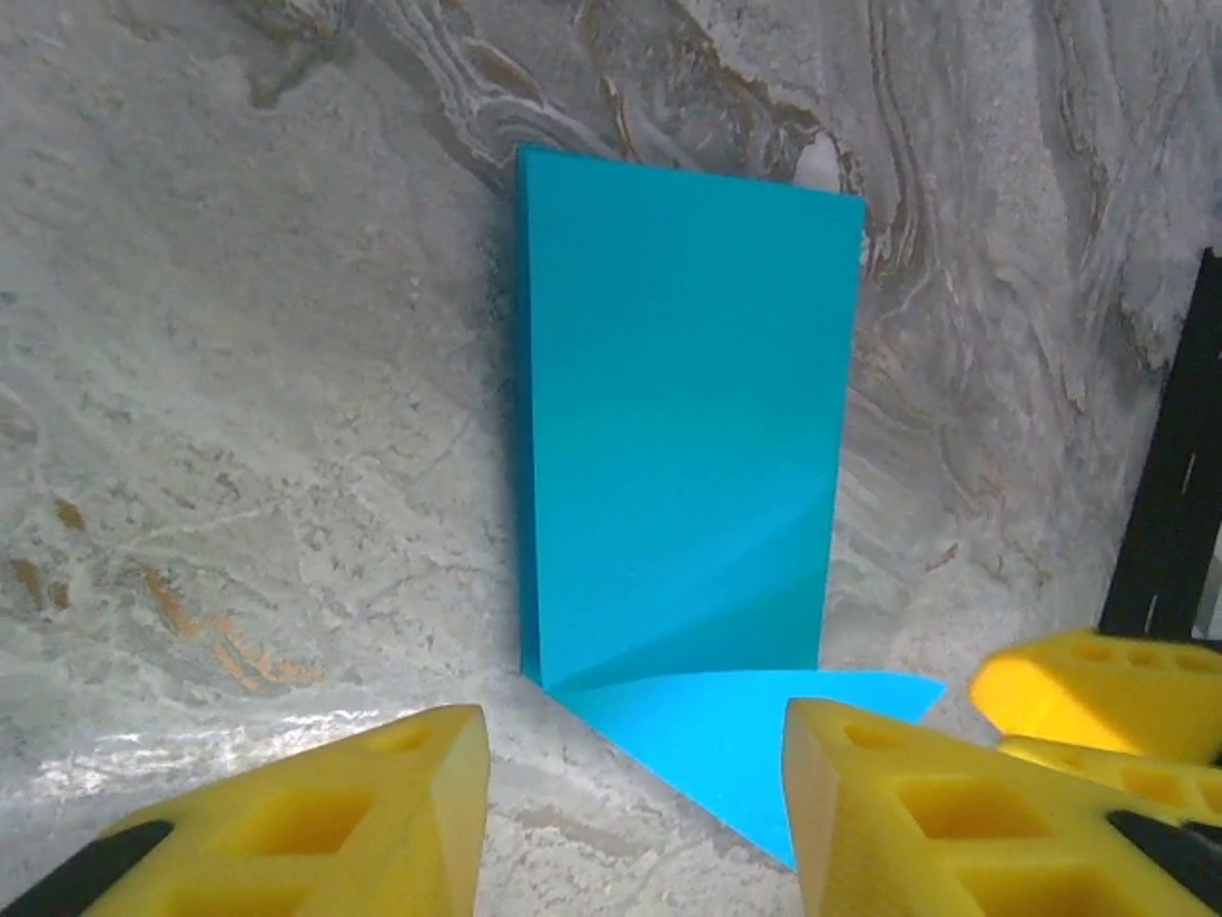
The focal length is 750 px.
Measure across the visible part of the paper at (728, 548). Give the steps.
Real size ≈ 15.8 cm
Edges: (719, 179), (735, 828)
Apparent size = √((735 - 719)² + (828 - 179)²) = 649 px
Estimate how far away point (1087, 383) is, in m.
0.340
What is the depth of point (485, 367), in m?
0.136
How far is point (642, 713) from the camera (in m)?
0.163
